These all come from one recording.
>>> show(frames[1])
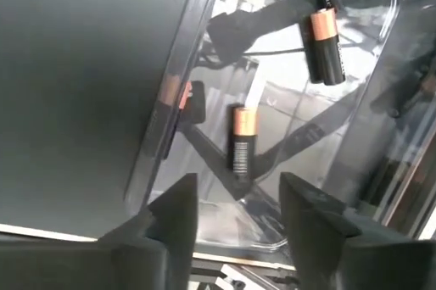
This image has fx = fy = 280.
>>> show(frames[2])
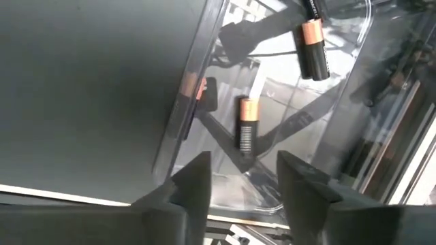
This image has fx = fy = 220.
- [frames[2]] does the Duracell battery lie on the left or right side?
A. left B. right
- B. right
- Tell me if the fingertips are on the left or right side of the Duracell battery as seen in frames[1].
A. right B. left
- B. left
